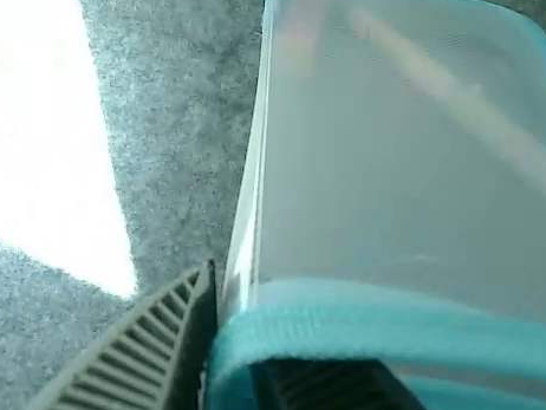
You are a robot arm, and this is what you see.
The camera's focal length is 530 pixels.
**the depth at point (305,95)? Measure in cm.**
17.3 cm or so.

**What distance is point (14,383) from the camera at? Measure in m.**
That's 0.211 m.

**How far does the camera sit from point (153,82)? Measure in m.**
It's about 0.245 m away.

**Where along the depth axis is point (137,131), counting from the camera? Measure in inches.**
Somewhere near 9.4 in.

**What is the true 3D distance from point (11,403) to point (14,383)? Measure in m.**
About 0.008 m, straight-line.

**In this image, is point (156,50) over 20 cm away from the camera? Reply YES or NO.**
YES

